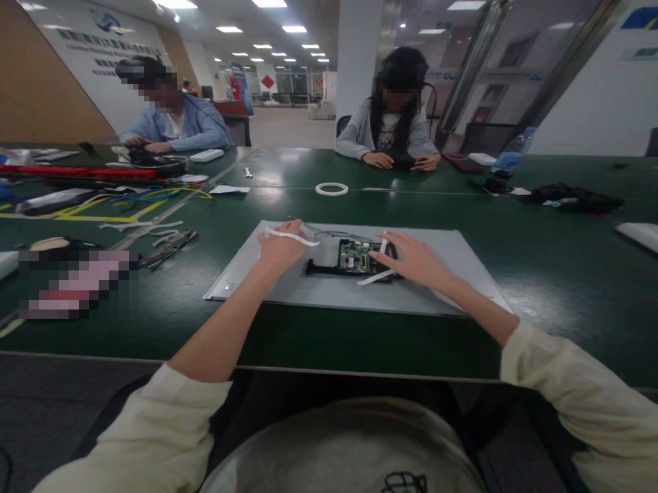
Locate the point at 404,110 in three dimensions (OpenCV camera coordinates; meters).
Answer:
(0.370, -0.890, 0.997)

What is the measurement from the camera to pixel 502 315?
0.26 metres

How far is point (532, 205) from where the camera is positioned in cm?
64.8

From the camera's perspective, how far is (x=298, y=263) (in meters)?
0.38

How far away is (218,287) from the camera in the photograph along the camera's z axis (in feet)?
1.13

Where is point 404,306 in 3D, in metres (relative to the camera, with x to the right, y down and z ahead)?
(0.109, 0.115, 0.315)

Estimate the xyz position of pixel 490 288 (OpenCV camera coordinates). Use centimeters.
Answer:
(26.4, 9.0, 35.3)

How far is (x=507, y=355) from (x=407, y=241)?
21.1cm

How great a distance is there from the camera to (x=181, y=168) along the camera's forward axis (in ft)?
2.56

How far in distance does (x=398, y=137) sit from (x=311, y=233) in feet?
3.55

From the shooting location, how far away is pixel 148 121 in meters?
1.18

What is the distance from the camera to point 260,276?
295 mm

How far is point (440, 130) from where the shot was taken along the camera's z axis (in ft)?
9.06

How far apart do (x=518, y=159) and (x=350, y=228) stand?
89.0 centimetres

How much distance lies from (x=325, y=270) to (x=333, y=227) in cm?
16.2

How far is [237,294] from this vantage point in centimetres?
27.8

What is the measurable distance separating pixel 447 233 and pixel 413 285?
0.22 m

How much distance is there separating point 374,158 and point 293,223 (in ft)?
2.26
